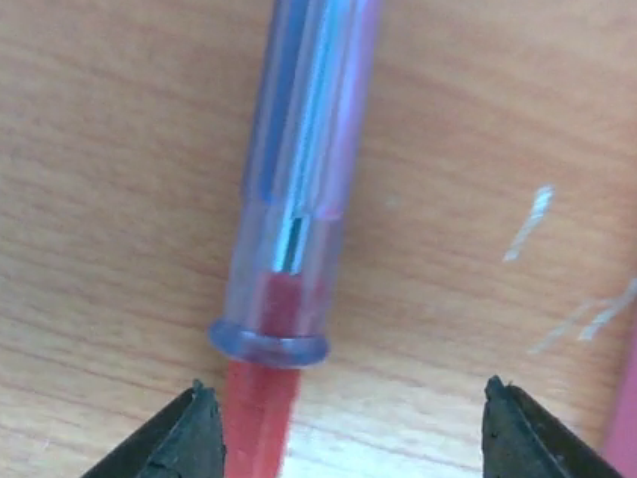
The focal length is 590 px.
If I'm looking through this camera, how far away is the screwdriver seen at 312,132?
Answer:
Around 11.1 centimetres.
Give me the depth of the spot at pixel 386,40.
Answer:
Around 12.7 centimetres.
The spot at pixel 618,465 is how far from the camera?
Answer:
Around 13.7 centimetres.
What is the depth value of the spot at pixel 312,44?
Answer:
Around 11.0 centimetres.
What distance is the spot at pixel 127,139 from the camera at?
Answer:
Around 12.3 centimetres.
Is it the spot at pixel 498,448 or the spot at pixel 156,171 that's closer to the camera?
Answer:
The spot at pixel 498,448.
